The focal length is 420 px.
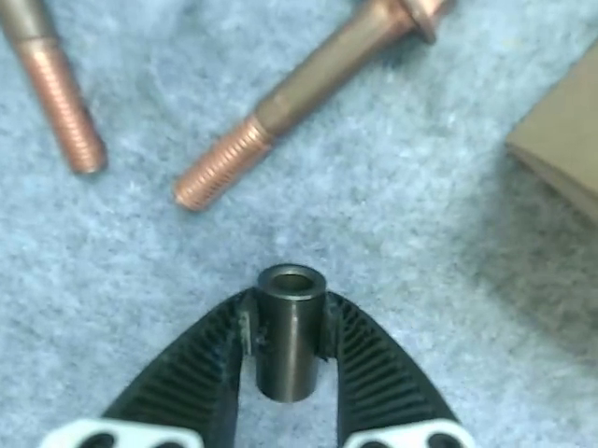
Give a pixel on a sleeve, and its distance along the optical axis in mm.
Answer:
(291, 351), 110 mm

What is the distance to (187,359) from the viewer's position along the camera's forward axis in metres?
0.092

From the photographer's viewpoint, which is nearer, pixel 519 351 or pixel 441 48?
pixel 441 48

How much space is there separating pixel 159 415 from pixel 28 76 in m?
0.075

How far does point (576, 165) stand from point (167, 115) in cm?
8.4

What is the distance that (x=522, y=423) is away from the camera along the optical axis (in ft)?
0.449

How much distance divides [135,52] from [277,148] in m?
0.037

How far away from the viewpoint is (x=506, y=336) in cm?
12.2

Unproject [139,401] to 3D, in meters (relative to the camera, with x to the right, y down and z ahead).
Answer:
(-0.032, 0.034, 0.080)

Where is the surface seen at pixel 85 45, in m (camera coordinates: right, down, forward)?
(-0.049, -0.039, 0.093)

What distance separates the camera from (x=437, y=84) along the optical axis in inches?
3.73

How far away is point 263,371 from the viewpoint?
0.379ft

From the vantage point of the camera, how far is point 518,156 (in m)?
0.097

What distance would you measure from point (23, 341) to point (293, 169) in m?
0.099

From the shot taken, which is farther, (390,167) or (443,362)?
(443,362)

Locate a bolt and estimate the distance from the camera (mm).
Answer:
(308, 96), 89 mm

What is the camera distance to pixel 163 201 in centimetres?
10.8

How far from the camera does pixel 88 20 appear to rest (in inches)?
3.57
